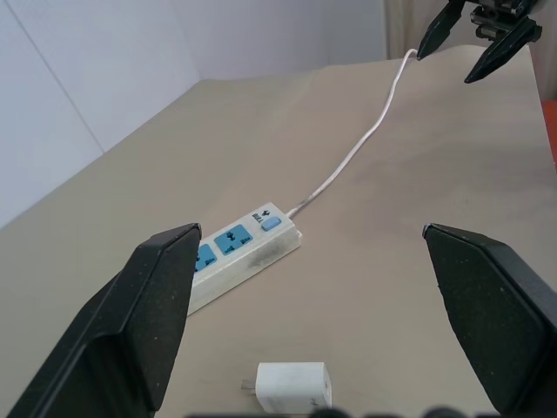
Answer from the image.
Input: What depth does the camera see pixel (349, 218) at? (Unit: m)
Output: Maybe 0.370 m.
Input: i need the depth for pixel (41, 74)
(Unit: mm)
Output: Close to 614 mm.
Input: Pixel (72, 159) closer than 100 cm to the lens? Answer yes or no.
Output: Yes
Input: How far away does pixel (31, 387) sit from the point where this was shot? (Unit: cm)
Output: 5.3 cm from the camera.
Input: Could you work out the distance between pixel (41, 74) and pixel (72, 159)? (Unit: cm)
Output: ~15.9 cm
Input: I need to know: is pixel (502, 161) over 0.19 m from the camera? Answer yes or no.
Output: Yes
